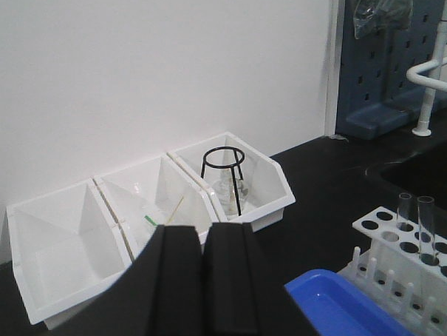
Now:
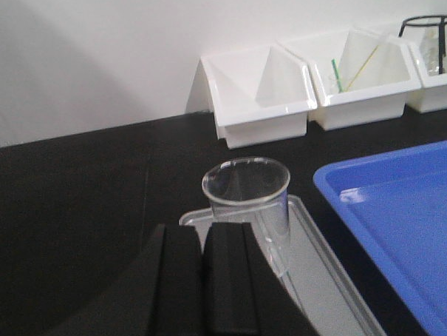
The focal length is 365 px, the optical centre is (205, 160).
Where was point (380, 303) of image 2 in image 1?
out of view
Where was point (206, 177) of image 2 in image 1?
out of view
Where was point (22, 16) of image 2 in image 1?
out of view
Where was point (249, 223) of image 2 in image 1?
on the gripper
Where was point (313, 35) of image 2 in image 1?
[129, 166]
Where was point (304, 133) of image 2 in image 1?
hidden
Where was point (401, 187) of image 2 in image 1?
out of view
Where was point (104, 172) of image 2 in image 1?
out of view
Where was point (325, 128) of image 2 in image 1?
hidden
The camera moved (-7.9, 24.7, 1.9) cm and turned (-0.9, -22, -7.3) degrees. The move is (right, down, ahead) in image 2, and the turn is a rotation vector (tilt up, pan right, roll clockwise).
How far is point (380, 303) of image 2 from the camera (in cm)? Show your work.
Same point in image 1: out of view, so can't triangulate
Depth by eye ≈ 30.2 cm
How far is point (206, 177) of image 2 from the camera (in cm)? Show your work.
Same point in image 1: out of view, so can't triangulate
Depth by eye ≈ 33.6 cm
